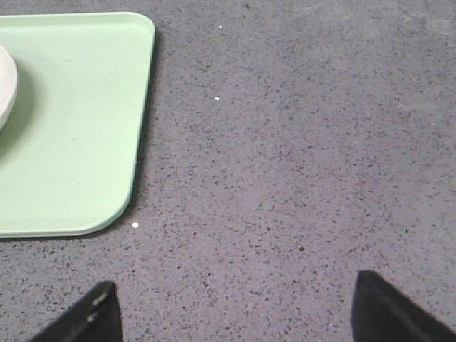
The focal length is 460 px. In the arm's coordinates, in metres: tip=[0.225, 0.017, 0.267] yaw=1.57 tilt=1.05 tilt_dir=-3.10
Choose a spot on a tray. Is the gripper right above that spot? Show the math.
Tray: at (55, 173)
Where the gripper would land: below the picture
Error right in the picture ≈ -0.153 m
Error up in the picture ≈ 0.185 m
Picture right, in the arm's axes = (cos(yaw), sin(yaw)) = (cos(1.57), sin(1.57)) = (0.001, 1.000)
Picture up, in the arm's axes = (-sin(yaw), cos(yaw)) = (-1.000, 0.001)
Move = error right * picture right + error up * picture up = -0.153 * (0.001, 1.000) + 0.185 * (-1.000, 0.001) = (-0.185, -0.153) m
New position = tip + move = (0.225, 0.017) + (-0.185, -0.153) = (0.040, -0.136) m
Length of the move = sqrt((-0.185)^2 + (-0.153)^2) = 0.240 m
Lined up (within 0.02 m)? 0.240 >= 0.02, so no
